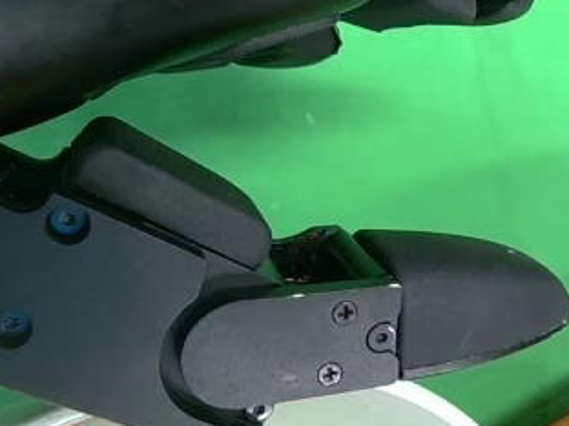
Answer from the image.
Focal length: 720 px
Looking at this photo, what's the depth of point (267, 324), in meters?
Roughly 0.108 meters from the viewpoint.
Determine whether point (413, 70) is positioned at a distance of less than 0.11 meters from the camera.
No.
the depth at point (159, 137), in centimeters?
Roughly 21.5 centimeters from the viewpoint.
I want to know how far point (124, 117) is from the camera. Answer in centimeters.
Roughly 20.9 centimeters from the viewpoint.
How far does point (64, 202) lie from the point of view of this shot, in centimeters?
Approximately 9.8 centimeters.
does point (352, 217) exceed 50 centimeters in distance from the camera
No.
